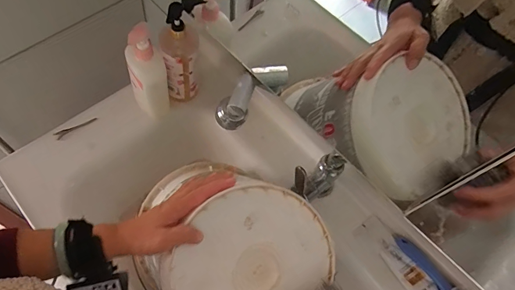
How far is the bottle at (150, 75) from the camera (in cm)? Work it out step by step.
Endpoints: (137, 23), (159, 117)
True span ≈ 16.8 cm
Span in the image = √((159 − 137)² + (117 − 23)²) = 97 px
Focal length ≈ 350 px
Depth = focal length × true span / span in the image = 350 × 16.8 / 97 = 60.6 cm
